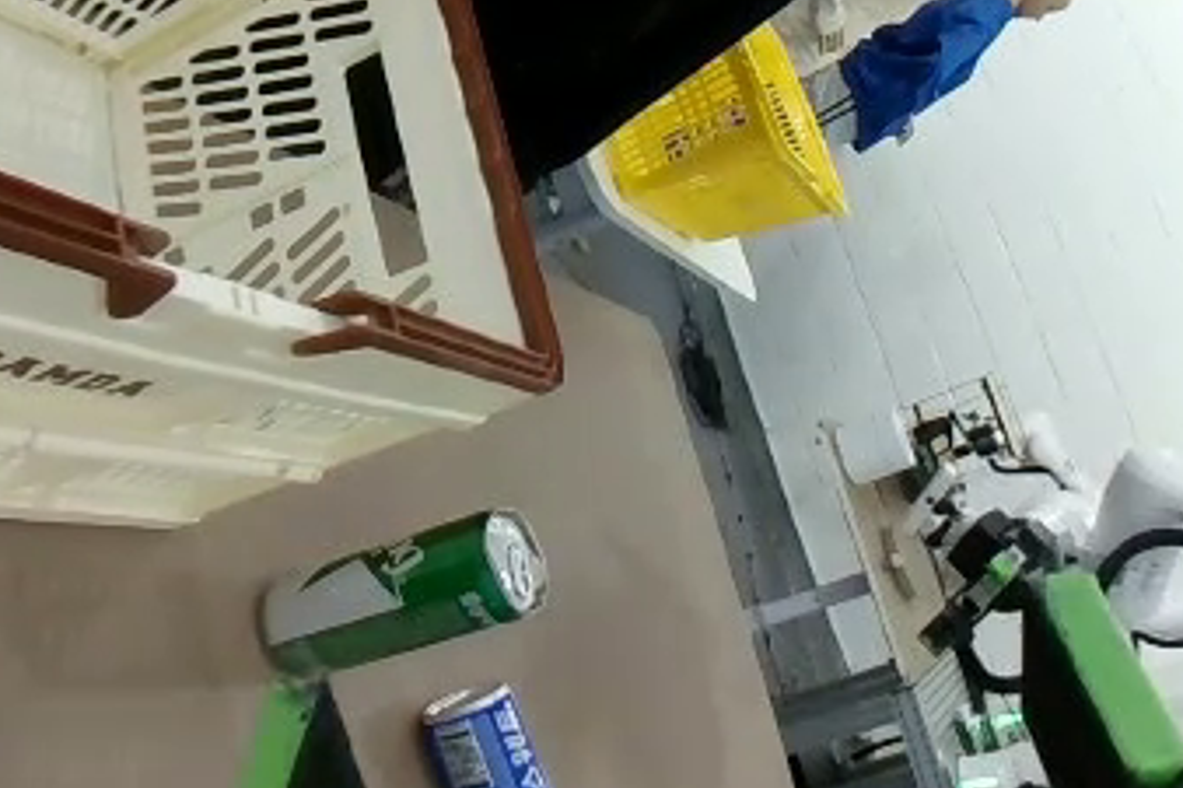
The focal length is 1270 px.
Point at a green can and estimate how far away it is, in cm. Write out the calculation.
Pixel: (460, 579)
Opposite edges: (388, 547), (416, 644)
Span in the image = √((416 − 388)² + (644 − 547)²) = 101 px
Actual span ≈ 4.7 cm
Depth = focal length × actual span ÷ span in the image = 1270 × 4.7 ÷ 101 = 59.1 cm
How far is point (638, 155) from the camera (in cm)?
140.3
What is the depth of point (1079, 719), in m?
0.114
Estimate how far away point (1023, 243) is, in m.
4.446
